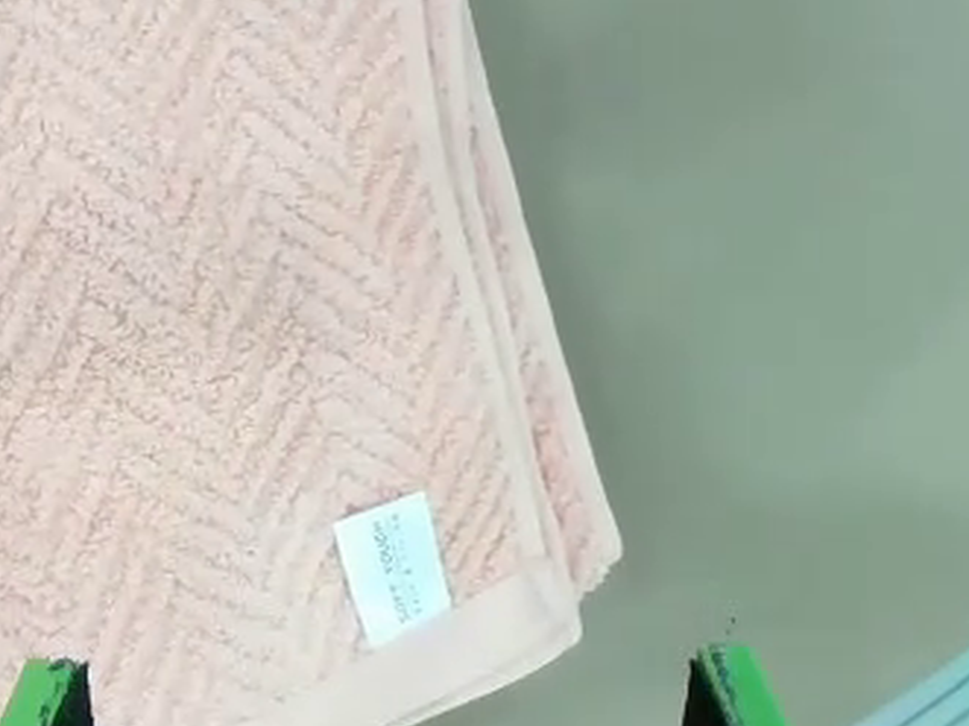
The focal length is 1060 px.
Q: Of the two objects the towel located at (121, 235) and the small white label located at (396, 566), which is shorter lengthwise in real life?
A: the small white label
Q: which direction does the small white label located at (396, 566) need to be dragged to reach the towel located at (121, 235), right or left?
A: left
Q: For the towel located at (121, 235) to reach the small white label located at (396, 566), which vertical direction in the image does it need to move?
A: down
